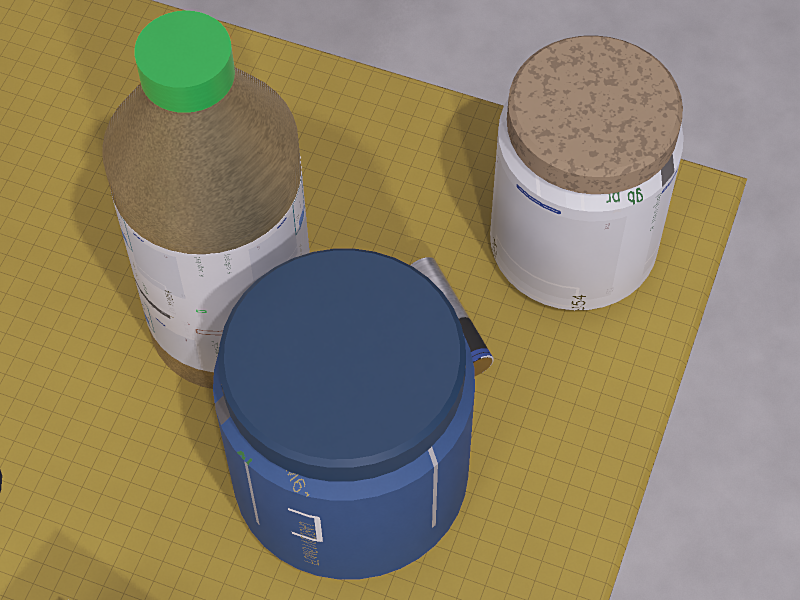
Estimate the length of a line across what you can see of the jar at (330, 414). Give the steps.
Actual size ≈ 8.5 cm
Edges: (217, 414), (472, 414)
Size in pixels = 472 − 217 = 255 px
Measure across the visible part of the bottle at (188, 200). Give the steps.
Actual size ≈ 6.4 cm
Edges: (119, 220), (301, 170)
Size in pixels = √((301 − 119)² + (220 − 170)²) = 189 px
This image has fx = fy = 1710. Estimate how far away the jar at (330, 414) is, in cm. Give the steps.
Distance from the camera = focal length × actual size ÷ size in pixels = 1710 × 8.5 ÷ 255 = 57.0 cm
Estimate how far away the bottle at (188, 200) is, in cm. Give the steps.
Distance from the camera = focal length × actual size ÷ size in pixels = 1710 × 6.4 ÷ 189 = 57.9 cm
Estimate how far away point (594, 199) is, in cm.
60.7
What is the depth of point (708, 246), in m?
0.692
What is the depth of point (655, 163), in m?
0.600
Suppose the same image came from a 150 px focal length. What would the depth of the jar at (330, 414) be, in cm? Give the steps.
Distance from the camera = focal length × actual size ÷ size in pixels = 150 × 8.5 ÷ 255 = 5.0 cm
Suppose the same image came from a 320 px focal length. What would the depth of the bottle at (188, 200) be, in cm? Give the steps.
Distance from the camera = focal length × actual size ÷ size in pixels = 320 × 6.4 ÷ 189 = 10.8 cm
